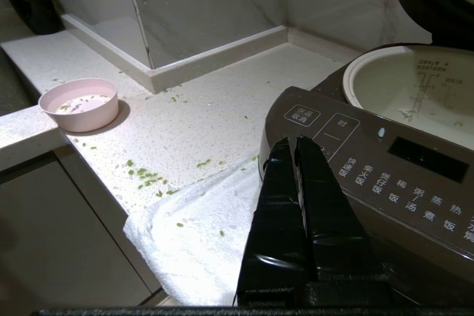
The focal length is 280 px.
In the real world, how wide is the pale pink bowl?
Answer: 0.121 meters.
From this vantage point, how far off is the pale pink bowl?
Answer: 0.459 meters.
